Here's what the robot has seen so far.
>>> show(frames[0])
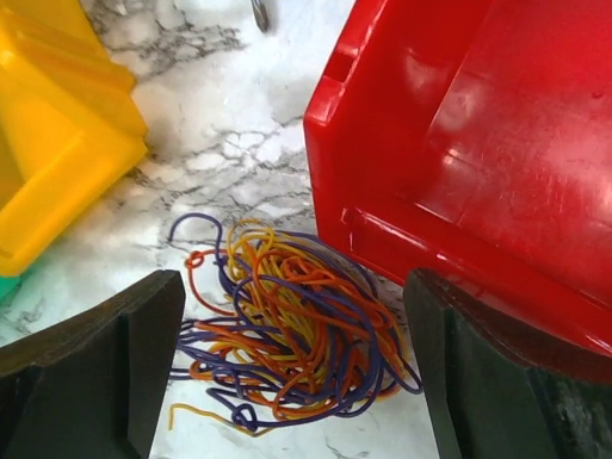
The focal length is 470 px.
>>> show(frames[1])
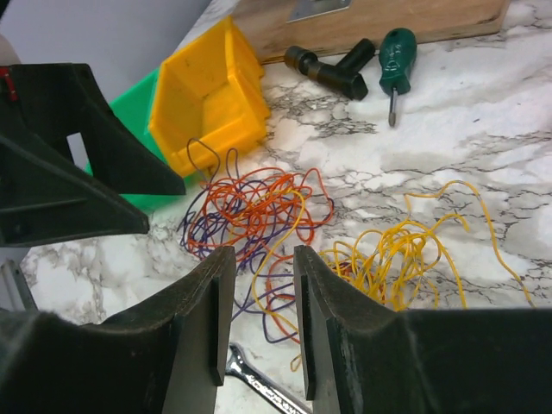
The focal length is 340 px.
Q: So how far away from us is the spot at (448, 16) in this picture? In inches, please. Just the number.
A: 12.2
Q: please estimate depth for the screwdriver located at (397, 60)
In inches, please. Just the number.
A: 11.8
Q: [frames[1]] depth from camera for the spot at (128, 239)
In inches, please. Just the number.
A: 17.7
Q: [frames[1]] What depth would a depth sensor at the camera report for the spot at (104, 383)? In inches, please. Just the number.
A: 1.9
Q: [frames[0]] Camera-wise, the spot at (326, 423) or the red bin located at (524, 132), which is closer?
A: red bin located at (524, 132)
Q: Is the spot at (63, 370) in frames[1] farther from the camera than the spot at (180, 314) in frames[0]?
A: No.
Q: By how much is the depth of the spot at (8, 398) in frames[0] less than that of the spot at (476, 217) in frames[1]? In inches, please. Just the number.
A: 6.3
